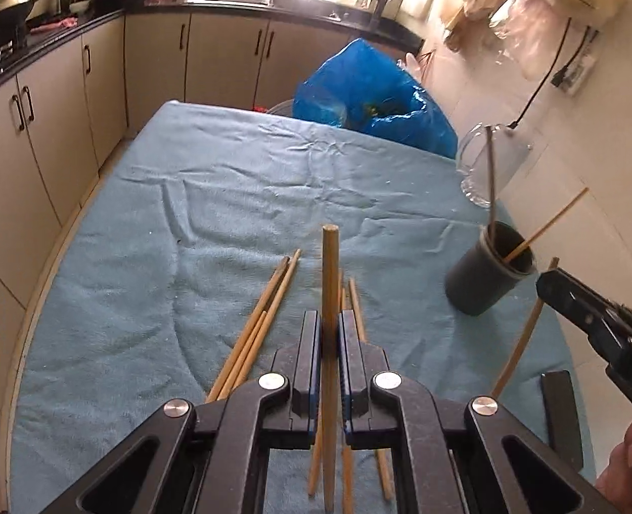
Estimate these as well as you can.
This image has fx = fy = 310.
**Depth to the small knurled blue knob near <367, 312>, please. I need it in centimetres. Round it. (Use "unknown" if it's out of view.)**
unknown

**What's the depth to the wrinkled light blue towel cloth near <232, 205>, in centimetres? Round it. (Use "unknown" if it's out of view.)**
37 cm

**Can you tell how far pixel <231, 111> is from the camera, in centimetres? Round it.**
51 cm

